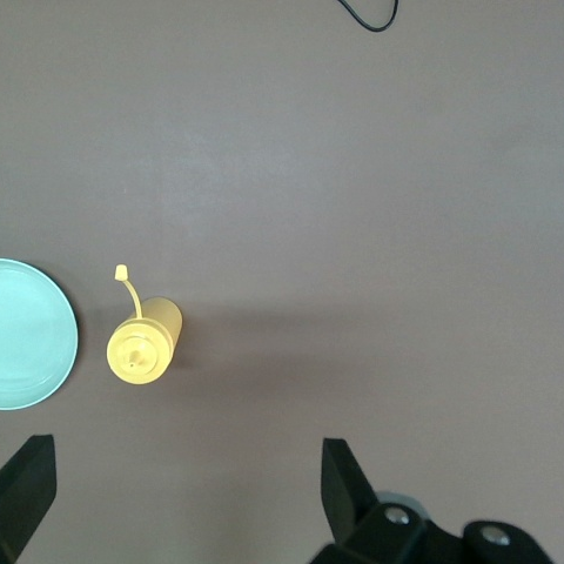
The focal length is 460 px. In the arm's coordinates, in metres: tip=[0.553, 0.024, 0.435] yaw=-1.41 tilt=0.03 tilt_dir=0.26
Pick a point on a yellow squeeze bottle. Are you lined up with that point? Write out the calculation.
Yellow squeeze bottle: at (145, 346)
Spot straight below the gripper: (212, 300)
Offset right in the picture: about -0.062 m
Offset up in the picture: about -0.022 m
Picture right, in the arm's axes = (cos(yaw), sin(yaw)) = (cos(-1.41), sin(-1.41)) = (0.160, -0.987)
Picture up, in the arm's axes = (-sin(yaw), cos(yaw)) = (0.987, 0.160)
Move = offset right * picture right + offset up * picture up = -0.062 * (0.160, -0.987) + (-0.022) * (0.987, 0.160) = (-0.032, 0.058) m
Target = tip + move = (0.553, 0.024) + (-0.032, 0.058) = (0.521, 0.082) m
Distance to move = sqrt((-0.032)^2 + 0.058^2) = 0.066 m
Lined up (within 0.02 m)? 0.066 >= 0.02, so no
